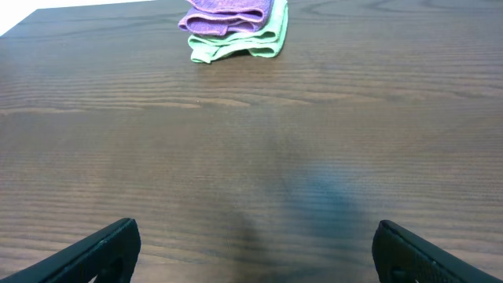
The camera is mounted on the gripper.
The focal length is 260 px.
[request] Where do I need to move, side to side and up and down, to be pointing at the green cloth at 214,47?
[reply] 6cm left, 3cm up
[request] lateral offset of the purple cloth at 217,16 from the gripper fingers?
[reply] 5cm left
[request] How far do you have to raise or lower the gripper, in its own frame, to point straight at the purple cloth at 217,16?
[reply] 7cm up
[request] Along the approach vector, what's the offset from the TCP to the purple cloth at 217,16?
[reply] ~31cm
[request] In this picture, how far from the camera is the green cloth at 214,47?
[reply] ~37cm
